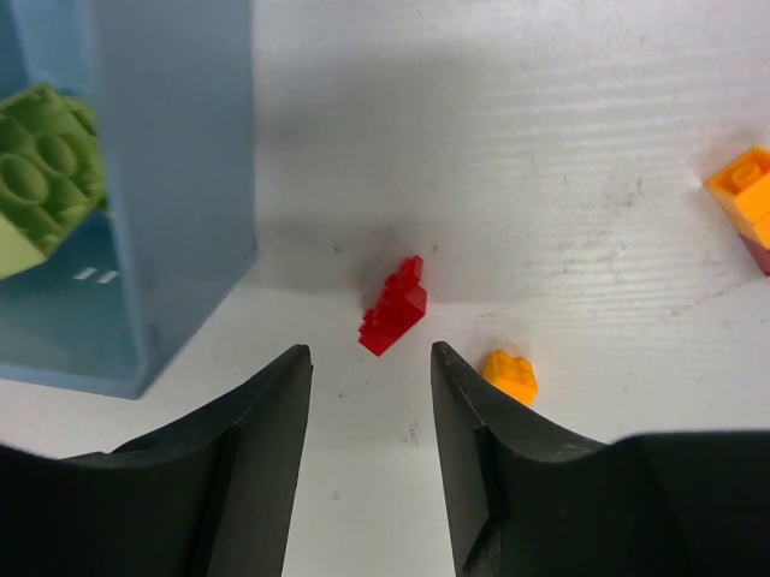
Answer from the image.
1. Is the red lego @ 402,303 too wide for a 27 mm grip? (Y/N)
N
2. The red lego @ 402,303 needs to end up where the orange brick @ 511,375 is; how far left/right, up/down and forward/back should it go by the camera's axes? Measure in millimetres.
right: 39, down: 26, forward: 14
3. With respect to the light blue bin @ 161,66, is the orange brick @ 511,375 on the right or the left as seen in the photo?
right
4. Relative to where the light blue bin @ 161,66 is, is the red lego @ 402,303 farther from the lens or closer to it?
farther
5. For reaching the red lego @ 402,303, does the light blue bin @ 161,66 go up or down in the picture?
down
